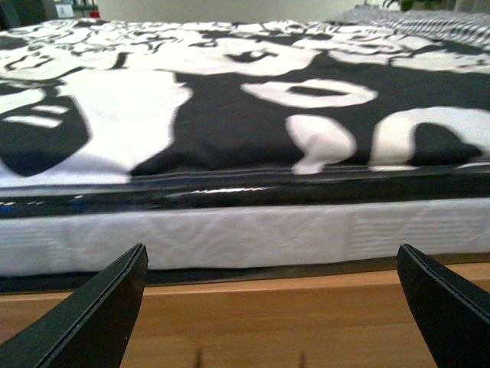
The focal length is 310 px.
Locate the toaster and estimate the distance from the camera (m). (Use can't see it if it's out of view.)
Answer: can't see it
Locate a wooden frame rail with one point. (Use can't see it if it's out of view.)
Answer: (268,322)
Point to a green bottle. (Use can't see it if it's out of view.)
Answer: can't see it
